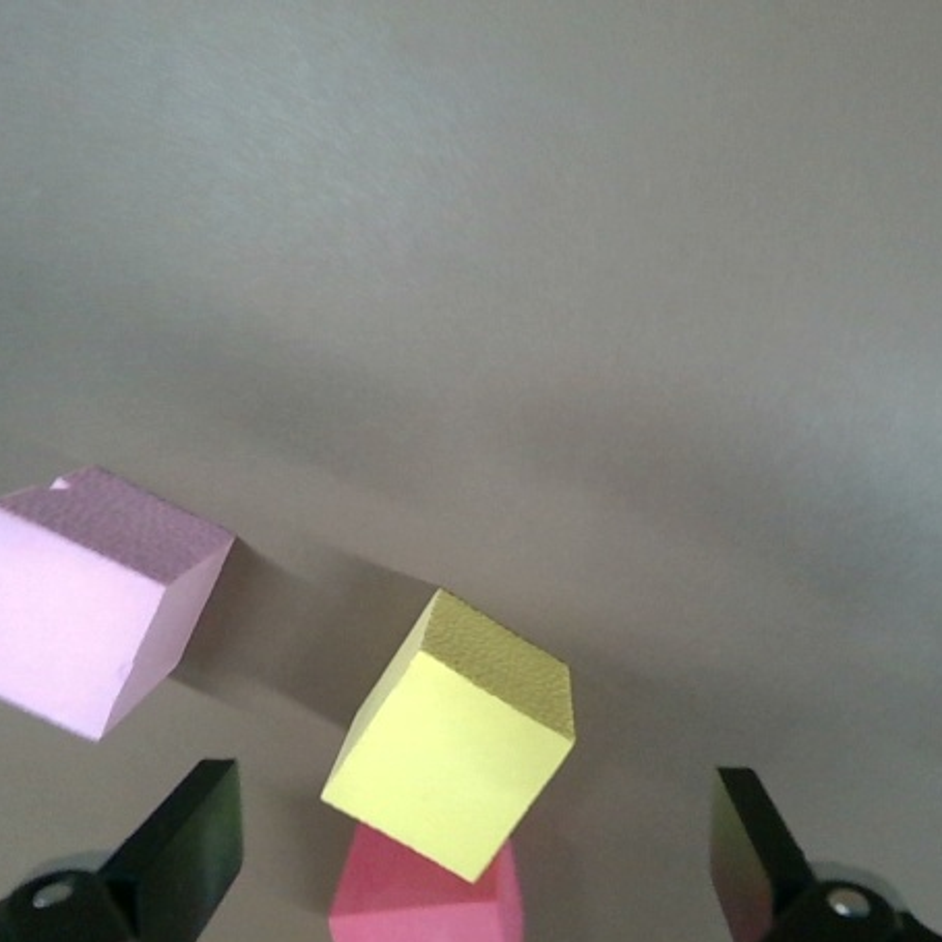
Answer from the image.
Aligning the claw with the pink block at pixel (87, 574) in the gripper's own frame takes 5.0 inches left and 1.3 inches up.
Measured from the fingertips, the yellow block at pixel (460, 736) is 3.8 inches away.
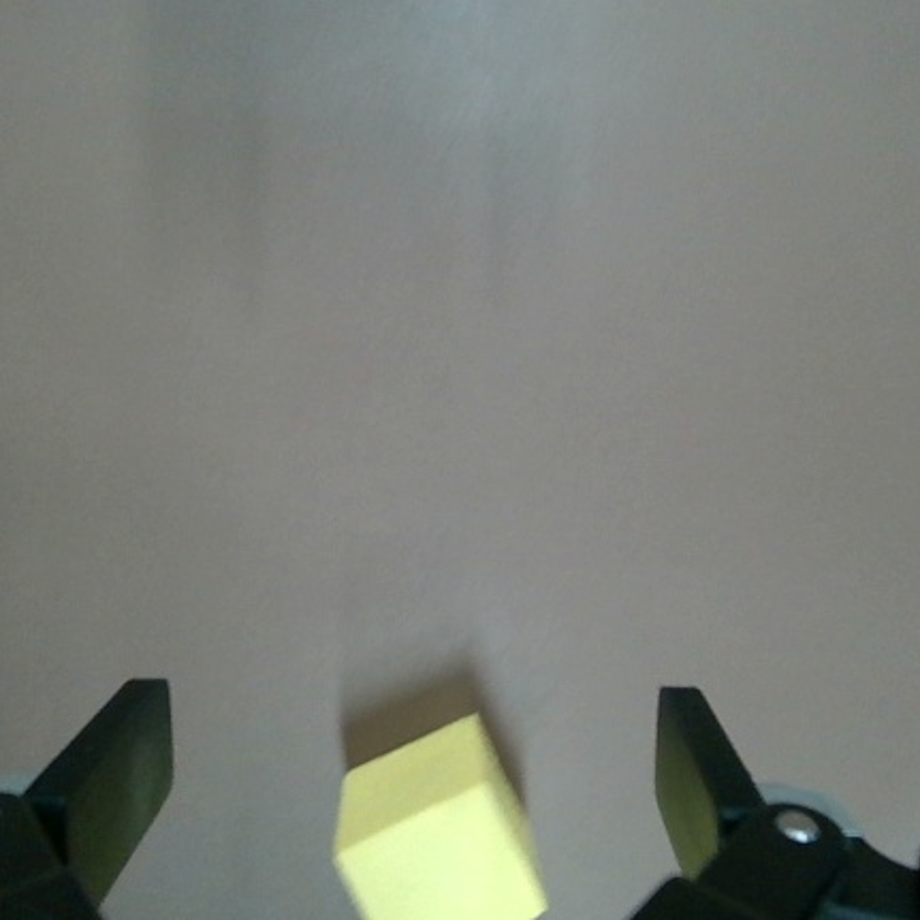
Measured from the fingertips, the yellow block at pixel (434, 839) is 6.6 inches away.
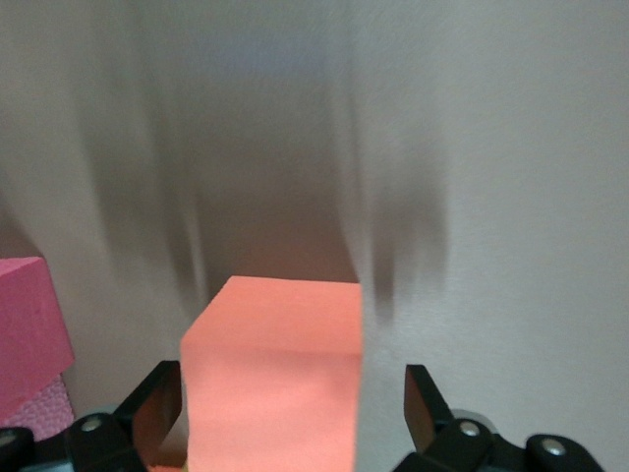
Measured from the fingertips, the orange block at pixel (271, 353) is 2.1 inches away.
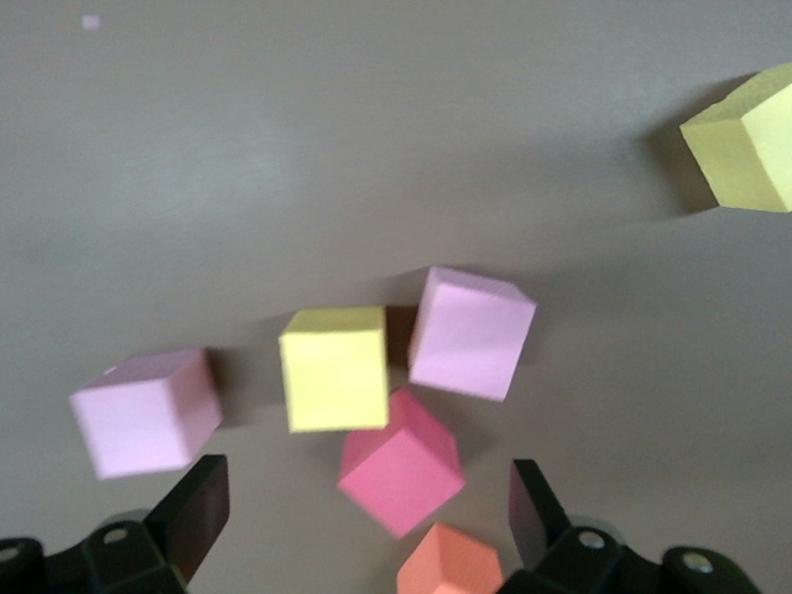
Measured from the fingertips, the pink cube at pixel (400, 469) is 6.1 inches away.
